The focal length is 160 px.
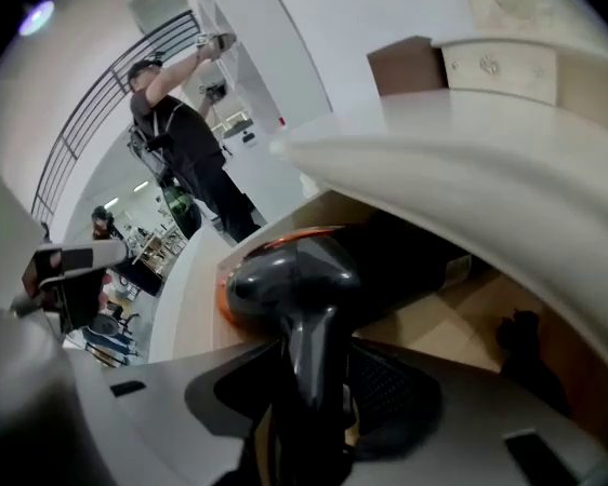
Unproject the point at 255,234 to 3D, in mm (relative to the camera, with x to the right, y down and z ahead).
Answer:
(-50, -9, 168)

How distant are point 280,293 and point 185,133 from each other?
1.033 metres

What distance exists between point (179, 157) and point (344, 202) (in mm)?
970

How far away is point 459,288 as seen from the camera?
10.8cm

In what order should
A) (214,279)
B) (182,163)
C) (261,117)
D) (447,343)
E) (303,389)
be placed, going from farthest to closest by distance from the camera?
1. (261,117)
2. (182,163)
3. (214,279)
4. (447,343)
5. (303,389)

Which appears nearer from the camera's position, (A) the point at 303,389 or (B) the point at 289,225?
(A) the point at 303,389

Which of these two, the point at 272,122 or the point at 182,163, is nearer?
the point at 182,163

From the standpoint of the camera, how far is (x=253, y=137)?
73.12 inches

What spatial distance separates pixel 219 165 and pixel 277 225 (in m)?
0.932

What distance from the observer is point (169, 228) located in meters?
2.764

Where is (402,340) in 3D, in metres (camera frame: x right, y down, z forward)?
(0.080, 0.079, 0.105)

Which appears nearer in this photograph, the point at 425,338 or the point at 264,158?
the point at 425,338

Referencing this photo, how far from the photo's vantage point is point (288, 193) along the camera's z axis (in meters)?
0.883

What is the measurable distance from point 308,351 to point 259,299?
1.63 inches

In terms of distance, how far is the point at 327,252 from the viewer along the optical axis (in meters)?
0.089

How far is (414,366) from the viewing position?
44mm

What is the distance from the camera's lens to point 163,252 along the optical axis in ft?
8.891

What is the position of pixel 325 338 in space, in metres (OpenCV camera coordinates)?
(0.011, 0.051, 0.077)

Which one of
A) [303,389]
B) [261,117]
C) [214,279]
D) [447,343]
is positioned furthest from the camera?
[261,117]

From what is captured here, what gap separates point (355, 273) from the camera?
0.084 meters

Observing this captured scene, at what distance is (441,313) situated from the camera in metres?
0.104

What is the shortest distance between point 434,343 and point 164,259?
3.886 meters
